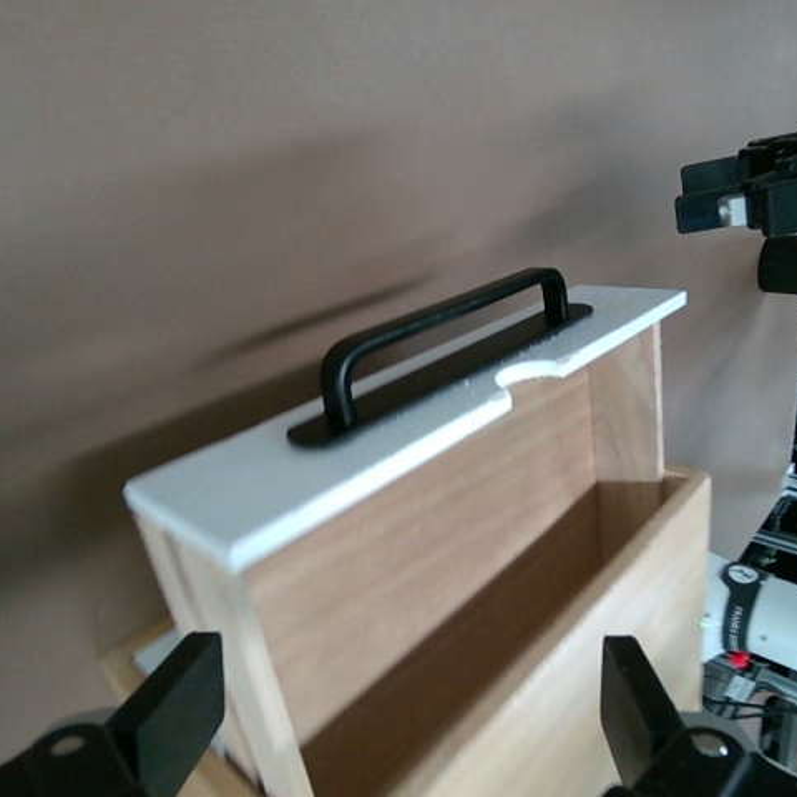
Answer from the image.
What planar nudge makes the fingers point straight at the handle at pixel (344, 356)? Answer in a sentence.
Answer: 35 millimetres to the left and 74 millimetres up should do it.
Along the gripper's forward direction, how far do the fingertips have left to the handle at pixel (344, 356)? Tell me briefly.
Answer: Around 104 millimetres to go.
